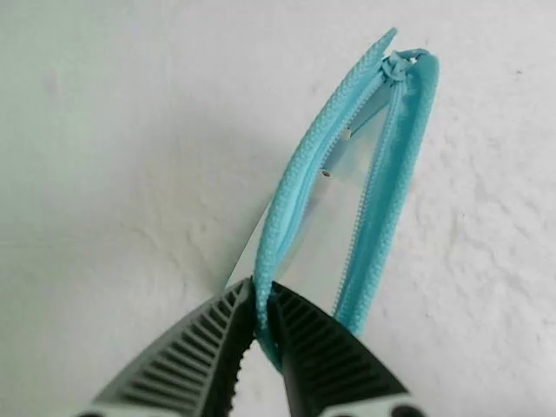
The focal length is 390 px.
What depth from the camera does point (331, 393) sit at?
8.3 cm

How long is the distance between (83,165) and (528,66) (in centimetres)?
39.0

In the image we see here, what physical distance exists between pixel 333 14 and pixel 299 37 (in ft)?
0.126

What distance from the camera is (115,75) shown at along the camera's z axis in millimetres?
360

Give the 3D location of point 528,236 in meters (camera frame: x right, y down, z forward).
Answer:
(0.190, 0.020, 0.300)

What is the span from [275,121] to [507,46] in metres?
0.210

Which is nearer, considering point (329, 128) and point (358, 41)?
point (329, 128)

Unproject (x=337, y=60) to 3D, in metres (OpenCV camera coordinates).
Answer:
(0.052, -0.132, 0.347)

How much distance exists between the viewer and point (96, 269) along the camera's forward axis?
1.043ft

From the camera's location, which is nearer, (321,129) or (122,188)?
(321,129)

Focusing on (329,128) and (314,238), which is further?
(314,238)

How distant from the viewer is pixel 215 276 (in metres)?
0.310

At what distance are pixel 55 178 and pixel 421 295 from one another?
31.7 cm

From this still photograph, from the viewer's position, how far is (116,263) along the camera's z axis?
0.318 m

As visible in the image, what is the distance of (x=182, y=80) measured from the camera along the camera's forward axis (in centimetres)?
35.4

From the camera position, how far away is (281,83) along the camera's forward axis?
13.62 inches

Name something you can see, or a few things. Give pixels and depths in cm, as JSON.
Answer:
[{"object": "pouch", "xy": [301, 187], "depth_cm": 13.4}]

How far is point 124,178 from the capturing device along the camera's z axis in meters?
0.335
